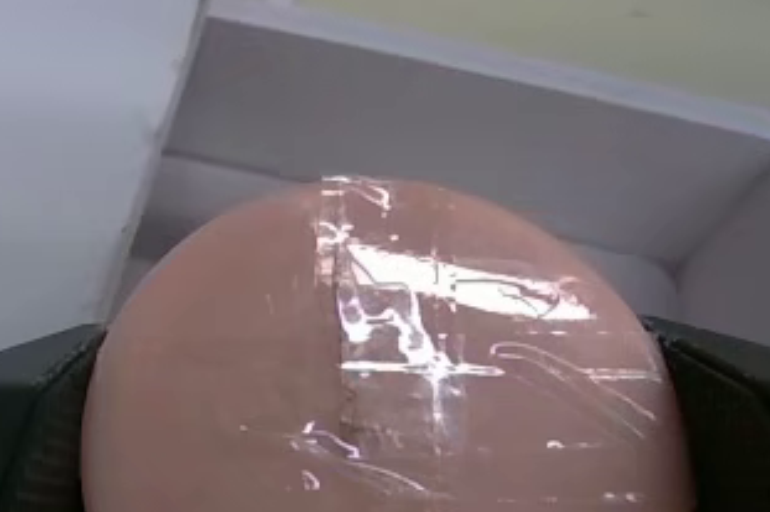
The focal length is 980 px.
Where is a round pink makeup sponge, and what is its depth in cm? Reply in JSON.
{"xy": [387, 483], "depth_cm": 8.2}
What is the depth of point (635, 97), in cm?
14.9
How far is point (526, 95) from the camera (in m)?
0.15
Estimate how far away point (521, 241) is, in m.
0.10
